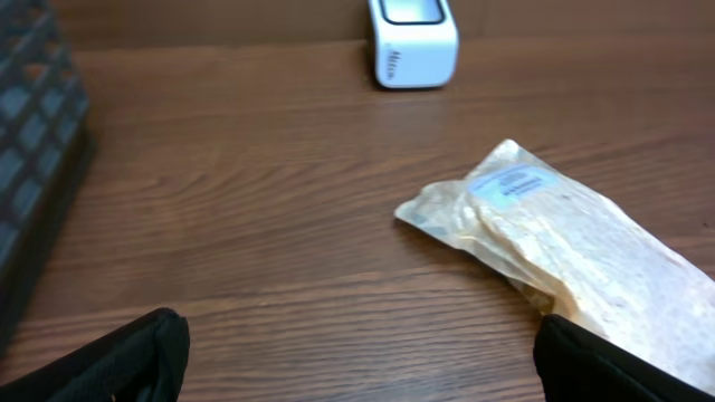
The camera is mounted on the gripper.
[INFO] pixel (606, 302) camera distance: 200mm
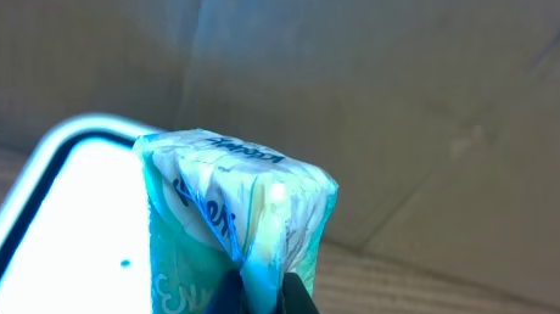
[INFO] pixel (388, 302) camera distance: 259mm
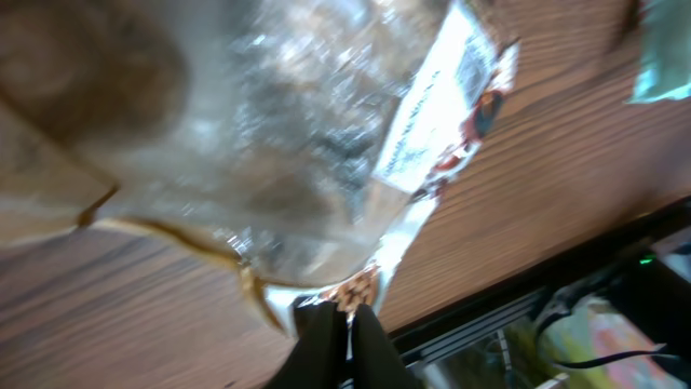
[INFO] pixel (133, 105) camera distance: 97mm
